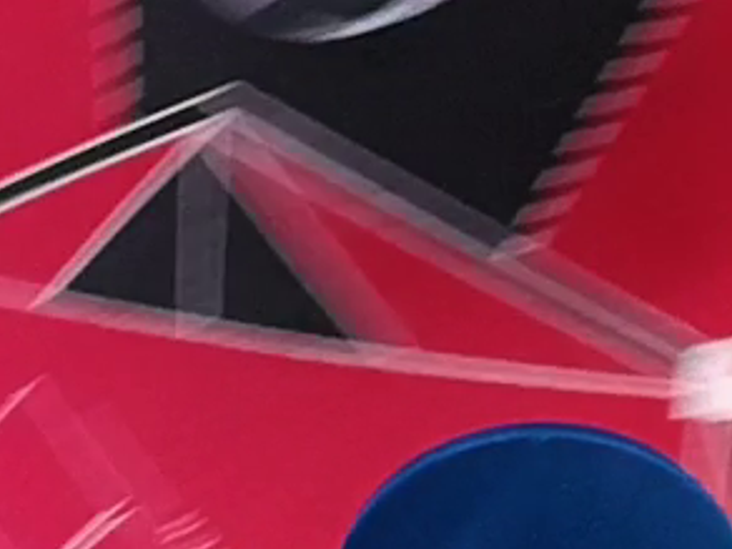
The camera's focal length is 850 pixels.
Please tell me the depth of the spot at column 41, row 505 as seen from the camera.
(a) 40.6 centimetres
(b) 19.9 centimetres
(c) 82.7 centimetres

b

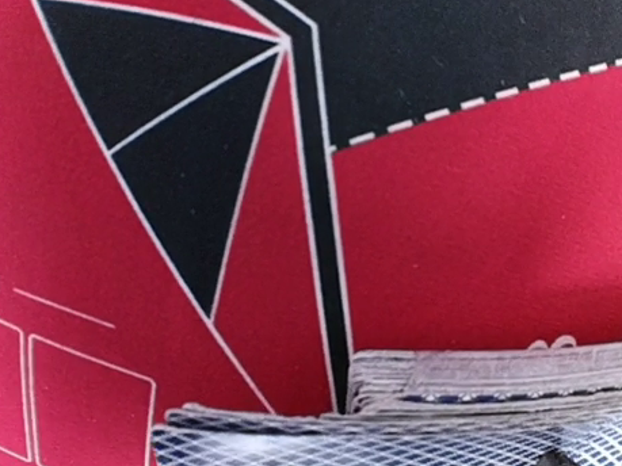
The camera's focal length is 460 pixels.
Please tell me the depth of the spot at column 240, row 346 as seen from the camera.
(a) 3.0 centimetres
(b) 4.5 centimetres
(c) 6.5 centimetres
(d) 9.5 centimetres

d

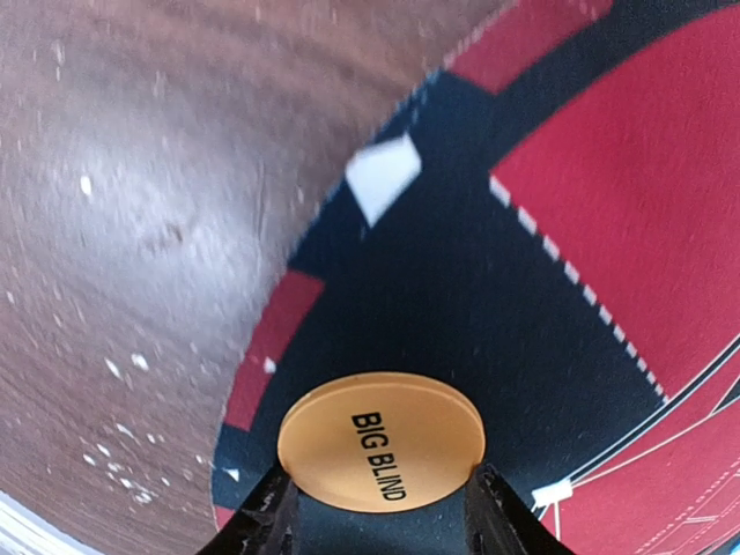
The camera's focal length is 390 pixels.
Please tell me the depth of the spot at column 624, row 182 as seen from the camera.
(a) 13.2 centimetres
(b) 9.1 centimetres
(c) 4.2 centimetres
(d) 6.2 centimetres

d

